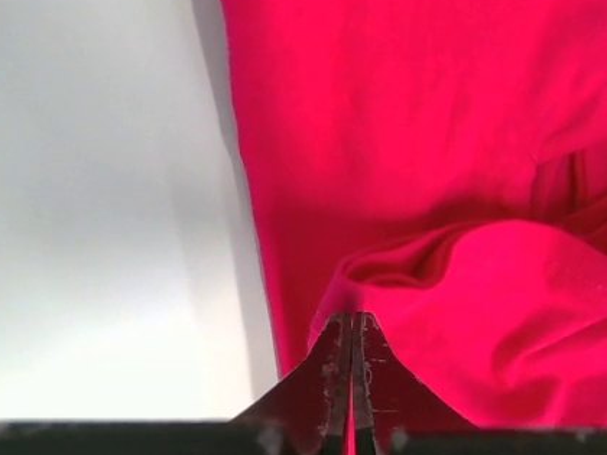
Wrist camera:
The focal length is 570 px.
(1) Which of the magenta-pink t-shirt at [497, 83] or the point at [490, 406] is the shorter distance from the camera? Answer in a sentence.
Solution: The nearer to the camera, of the magenta-pink t-shirt at [497, 83] and the point at [490, 406], is the magenta-pink t-shirt at [497, 83].
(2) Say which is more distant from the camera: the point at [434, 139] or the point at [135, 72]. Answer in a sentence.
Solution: Between the point at [135, 72] and the point at [434, 139], the one that lies farther from the camera is the point at [434, 139].
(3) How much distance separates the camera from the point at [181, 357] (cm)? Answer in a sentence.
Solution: In this image, the depth of the point at [181, 357] is roughly 17.7 cm.
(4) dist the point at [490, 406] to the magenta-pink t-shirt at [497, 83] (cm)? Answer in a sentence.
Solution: The Euclidean distance from the point at [490, 406] to the magenta-pink t-shirt at [497, 83] measures 12.8 cm.
